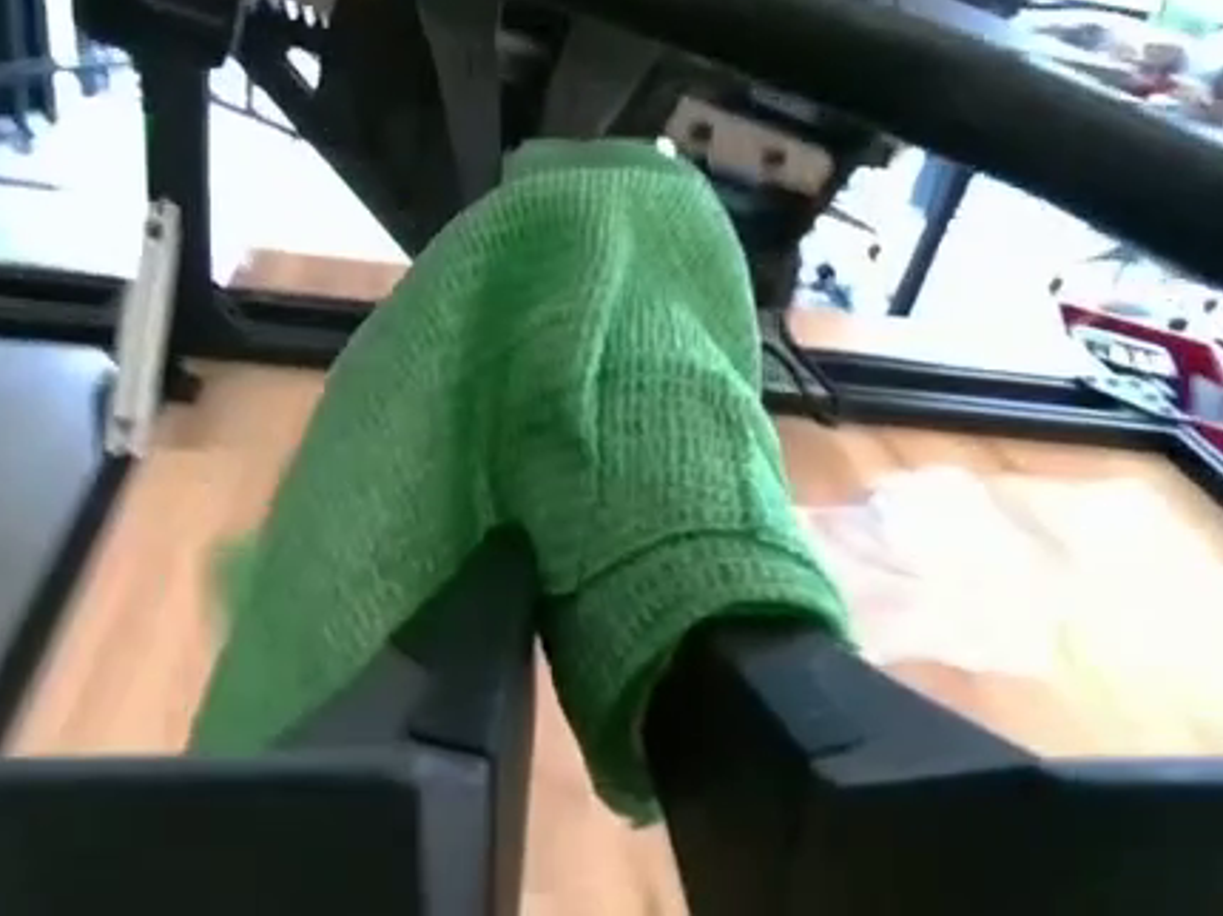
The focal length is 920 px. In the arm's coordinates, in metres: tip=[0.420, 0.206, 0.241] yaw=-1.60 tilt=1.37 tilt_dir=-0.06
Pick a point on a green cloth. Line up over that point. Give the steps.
Green cloth: pixel (544, 402)
Going straight down, the gripper lands at: (587, 566)
Error right in the image: about -0.008 m
Error up in the image: about 0.004 m
Image right, in the arm's axes = (cos(yaw), sin(yaw)) = (cos(-1.60), sin(-1.60)) = (-0.029, -1.000)
Image up, in the arm's axes = (-sin(yaw), cos(yaw)) = (1.000, -0.029)
Move = error right * image right + error up * image up = -0.008 * (-0.029, -1.000) + 0.004 * (1.000, -0.029) = (0.004, 0.008) m
New position = tip + move = (0.420, 0.206) + (0.004, 0.008) = (0.424, 0.214) m
Length of the move = sqrt(0.004^2 + 0.008^2) = 0.009 m
Lined up before moving (within 0.02 m)? 0.009 < 0.02, so yes
